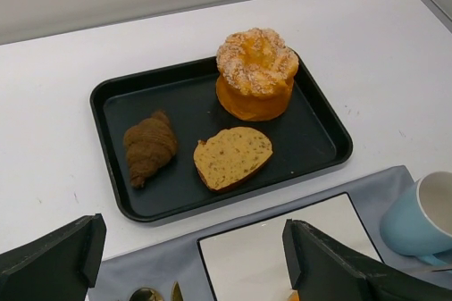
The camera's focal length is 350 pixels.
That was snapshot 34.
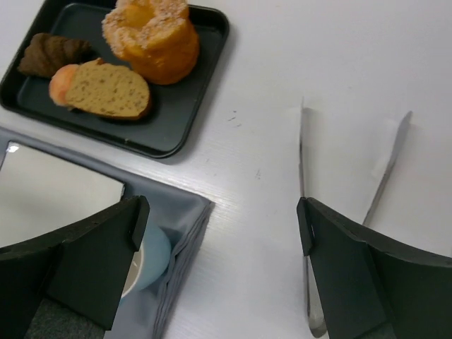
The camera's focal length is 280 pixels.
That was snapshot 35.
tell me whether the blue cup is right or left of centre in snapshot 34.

right

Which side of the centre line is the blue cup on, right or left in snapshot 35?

left

